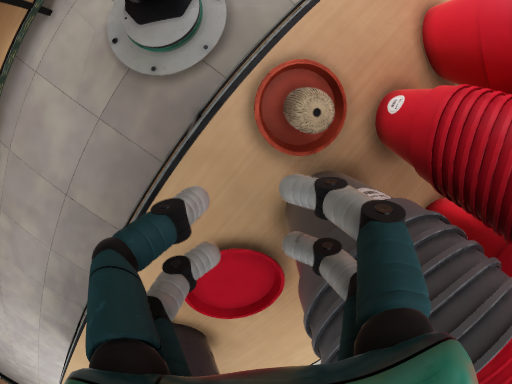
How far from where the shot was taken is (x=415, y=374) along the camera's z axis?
22 millimetres

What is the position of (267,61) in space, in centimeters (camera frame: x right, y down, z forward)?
(2.0, -22.4, 36.7)

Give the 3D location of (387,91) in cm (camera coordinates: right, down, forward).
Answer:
(28.0, -21.4, 42.5)

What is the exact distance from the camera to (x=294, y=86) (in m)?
0.389

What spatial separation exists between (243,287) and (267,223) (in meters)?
0.197

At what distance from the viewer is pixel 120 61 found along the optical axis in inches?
30.04

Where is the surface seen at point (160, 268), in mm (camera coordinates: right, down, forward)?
(-225, 180, 513)

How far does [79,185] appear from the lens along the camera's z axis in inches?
37.11

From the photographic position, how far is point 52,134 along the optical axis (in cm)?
80.9

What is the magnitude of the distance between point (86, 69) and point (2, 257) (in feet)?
5.056

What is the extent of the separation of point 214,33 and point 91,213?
101.7 cm

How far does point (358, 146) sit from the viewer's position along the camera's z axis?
1.538 ft

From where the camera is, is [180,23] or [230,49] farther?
[230,49]

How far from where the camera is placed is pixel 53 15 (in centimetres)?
57.1

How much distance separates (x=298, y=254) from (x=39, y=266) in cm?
181.7

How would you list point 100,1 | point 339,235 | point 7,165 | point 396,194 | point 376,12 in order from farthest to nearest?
1. point 7,165
2. point 100,1
3. point 396,194
4. point 376,12
5. point 339,235

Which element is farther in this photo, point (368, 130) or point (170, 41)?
point (170, 41)

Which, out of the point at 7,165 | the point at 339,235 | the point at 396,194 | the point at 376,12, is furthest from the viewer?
the point at 7,165

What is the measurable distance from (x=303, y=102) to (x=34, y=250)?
1.716m

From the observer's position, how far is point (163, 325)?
8.3 cm

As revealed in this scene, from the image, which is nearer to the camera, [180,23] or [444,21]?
[444,21]

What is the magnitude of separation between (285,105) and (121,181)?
91.1 centimetres

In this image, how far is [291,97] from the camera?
0.358 meters
